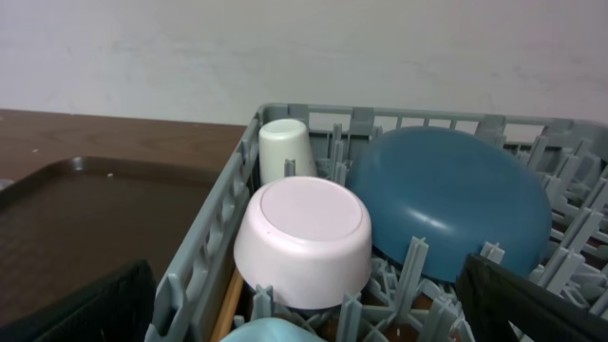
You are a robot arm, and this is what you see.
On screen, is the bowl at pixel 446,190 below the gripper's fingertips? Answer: No.
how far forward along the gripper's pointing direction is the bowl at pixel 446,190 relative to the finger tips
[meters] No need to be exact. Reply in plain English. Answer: Moving straight along its axis, the tool tip reaches the level of the bowl at pixel 446,190 after 0.16 m.
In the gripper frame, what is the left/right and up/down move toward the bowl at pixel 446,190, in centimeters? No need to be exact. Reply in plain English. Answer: The sideways and vertical offset from the gripper's axis to the bowl at pixel 446,190 is 13 cm to the right and 6 cm down.
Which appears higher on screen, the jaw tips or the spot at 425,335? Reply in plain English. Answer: The jaw tips are higher in the photo.
